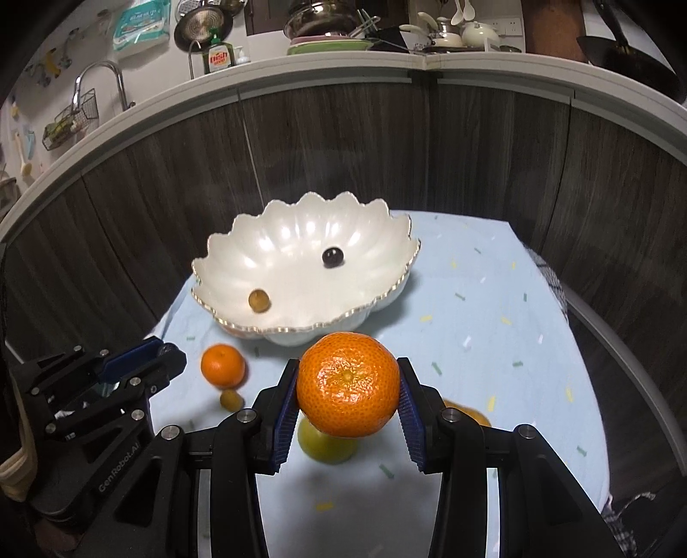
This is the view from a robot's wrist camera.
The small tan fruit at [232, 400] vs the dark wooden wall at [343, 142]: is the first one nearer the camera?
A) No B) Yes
B

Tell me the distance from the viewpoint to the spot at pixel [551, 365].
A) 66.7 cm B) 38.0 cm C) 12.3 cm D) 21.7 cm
D

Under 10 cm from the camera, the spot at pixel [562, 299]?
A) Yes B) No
B

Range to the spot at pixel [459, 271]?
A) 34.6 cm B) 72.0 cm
A

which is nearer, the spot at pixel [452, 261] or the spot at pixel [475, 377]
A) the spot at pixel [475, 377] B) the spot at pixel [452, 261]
A

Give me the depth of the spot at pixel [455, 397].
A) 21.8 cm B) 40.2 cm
A

